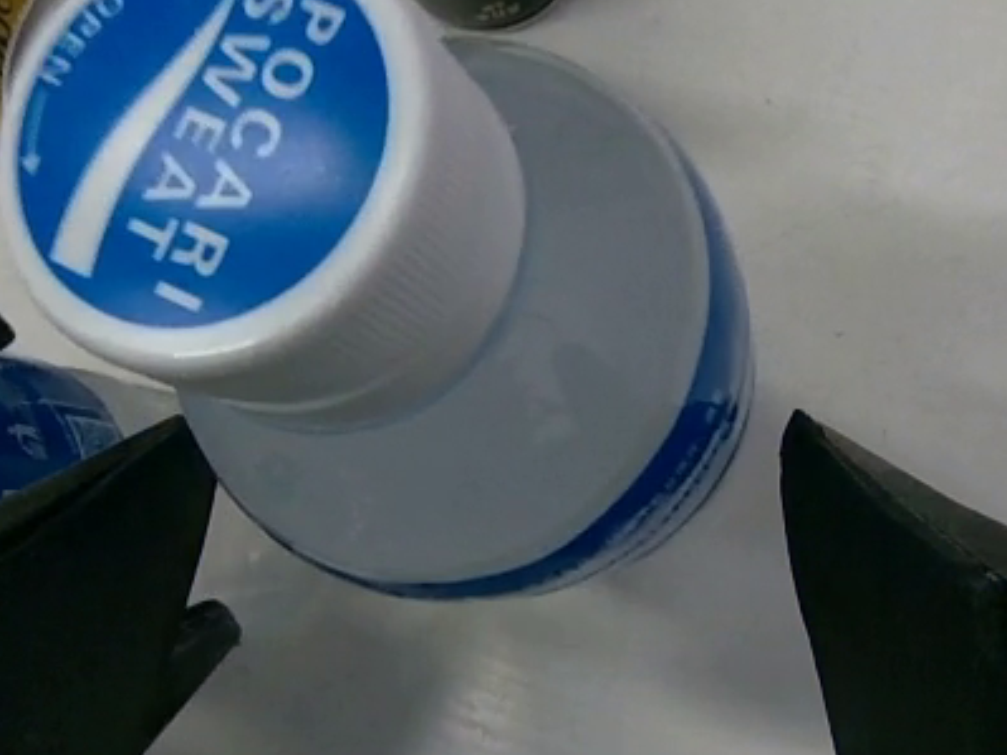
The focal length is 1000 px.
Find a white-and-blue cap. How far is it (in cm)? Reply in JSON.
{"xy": [263, 188], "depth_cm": 5.6}
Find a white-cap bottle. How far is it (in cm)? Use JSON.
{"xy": [432, 289], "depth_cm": 6.2}
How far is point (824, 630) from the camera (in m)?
0.127
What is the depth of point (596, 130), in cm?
9.6
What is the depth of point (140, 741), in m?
0.124
